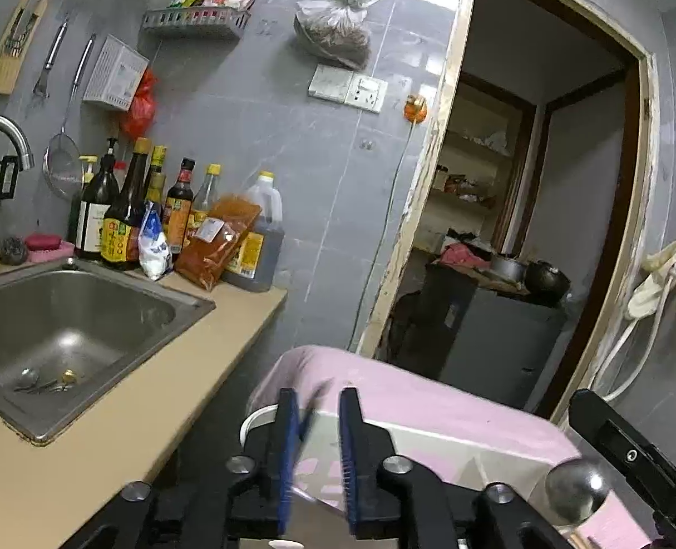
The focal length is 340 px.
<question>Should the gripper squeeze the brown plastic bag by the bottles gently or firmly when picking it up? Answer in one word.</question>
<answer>Gently</answer>
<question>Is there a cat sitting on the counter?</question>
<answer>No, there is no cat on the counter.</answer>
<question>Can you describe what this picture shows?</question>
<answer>A robot gripper is in a kitchen with grey tiled walls, a metal sink, a counter lined with bottles, and a doorway leading to another room.</answer>
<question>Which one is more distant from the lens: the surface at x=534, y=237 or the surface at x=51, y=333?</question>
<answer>The surface at x=534, y=237</answer>
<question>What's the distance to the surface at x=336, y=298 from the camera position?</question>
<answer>81.0 centimeters</answer>
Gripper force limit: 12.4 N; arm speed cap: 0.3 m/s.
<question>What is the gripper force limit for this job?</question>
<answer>12.4 N</answer>
